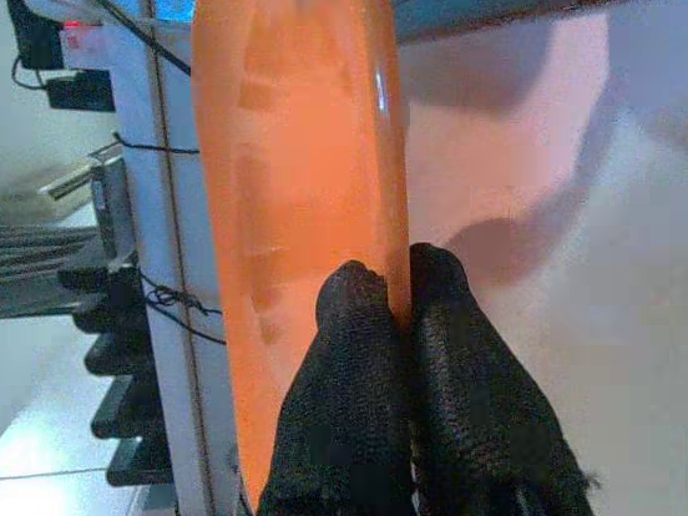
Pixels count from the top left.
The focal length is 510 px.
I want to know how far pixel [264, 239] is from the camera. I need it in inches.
9.1
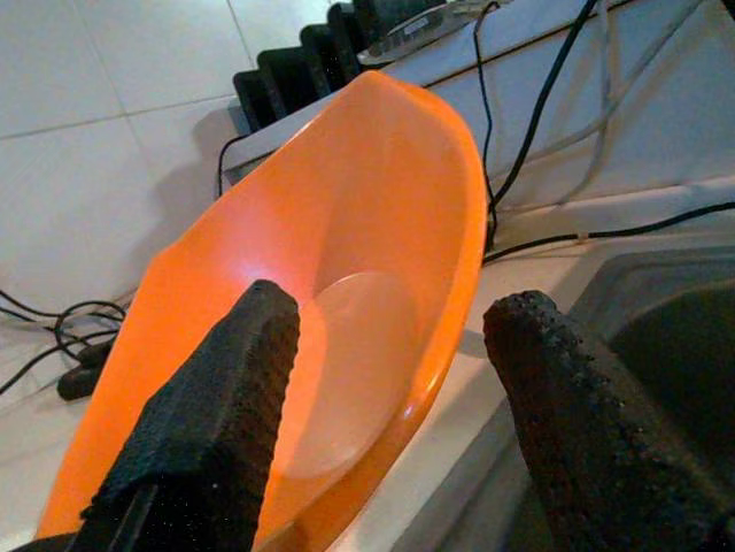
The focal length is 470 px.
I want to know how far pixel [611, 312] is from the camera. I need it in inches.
12.8
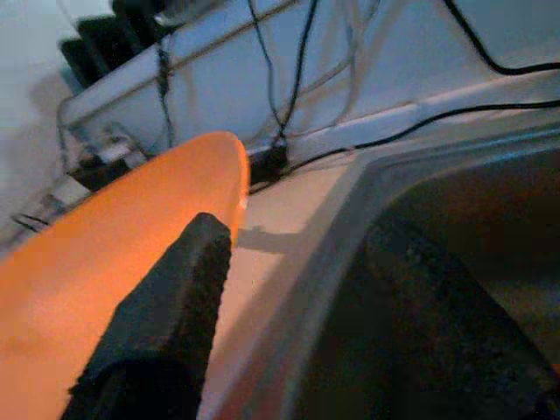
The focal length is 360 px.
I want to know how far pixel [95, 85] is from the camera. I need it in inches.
25.0
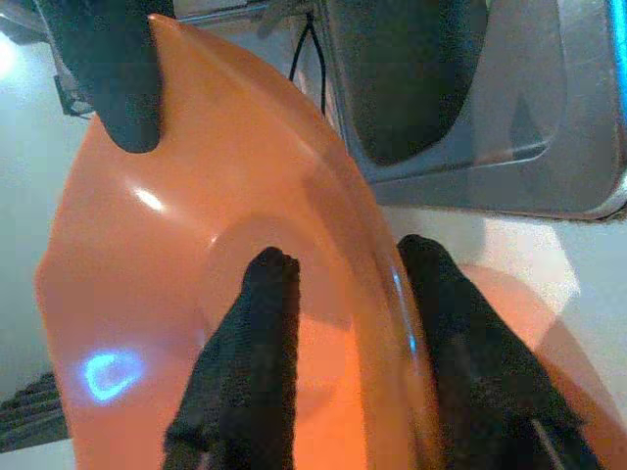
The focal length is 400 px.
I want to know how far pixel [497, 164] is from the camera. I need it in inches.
6.2
